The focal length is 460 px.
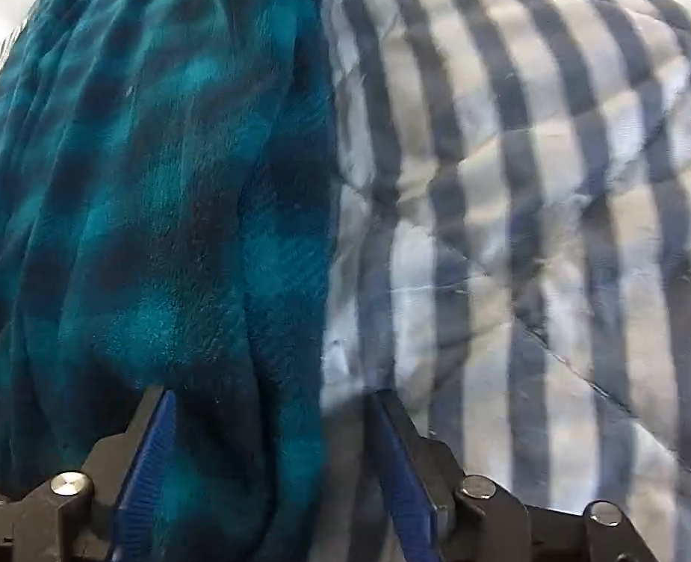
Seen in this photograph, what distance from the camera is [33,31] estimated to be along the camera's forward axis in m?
0.331

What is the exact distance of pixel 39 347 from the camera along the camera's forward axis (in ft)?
0.583

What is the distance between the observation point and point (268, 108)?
0.482ft

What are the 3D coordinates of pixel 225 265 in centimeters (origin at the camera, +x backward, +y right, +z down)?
(-13.4, -3.5, -0.5)

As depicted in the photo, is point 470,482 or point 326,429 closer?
point 470,482

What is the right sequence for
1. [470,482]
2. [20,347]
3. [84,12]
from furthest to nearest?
1. [84,12]
2. [20,347]
3. [470,482]

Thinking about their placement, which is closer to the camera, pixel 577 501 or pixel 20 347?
pixel 577 501

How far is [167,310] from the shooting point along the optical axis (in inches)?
5.51

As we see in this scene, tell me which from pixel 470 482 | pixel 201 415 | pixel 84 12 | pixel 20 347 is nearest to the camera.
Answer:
pixel 470 482

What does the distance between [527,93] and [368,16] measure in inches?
3.43

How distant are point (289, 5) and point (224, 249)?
0.108 metres

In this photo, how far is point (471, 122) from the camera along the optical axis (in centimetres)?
14.0

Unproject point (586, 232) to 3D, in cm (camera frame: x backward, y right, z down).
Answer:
(-11.4, 6.7, -1.3)

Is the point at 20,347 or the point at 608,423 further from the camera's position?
the point at 20,347

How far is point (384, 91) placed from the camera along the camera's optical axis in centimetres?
16.3

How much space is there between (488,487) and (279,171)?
0.361 feet

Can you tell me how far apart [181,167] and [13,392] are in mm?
144

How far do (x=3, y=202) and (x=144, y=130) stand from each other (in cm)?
17.3

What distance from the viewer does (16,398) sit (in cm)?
17.9

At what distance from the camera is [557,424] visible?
0.105 meters

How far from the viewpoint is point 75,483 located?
0.228 feet

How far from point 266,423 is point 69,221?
0.518ft

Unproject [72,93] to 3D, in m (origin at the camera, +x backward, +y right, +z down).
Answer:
(-0.277, -0.196, -0.140)
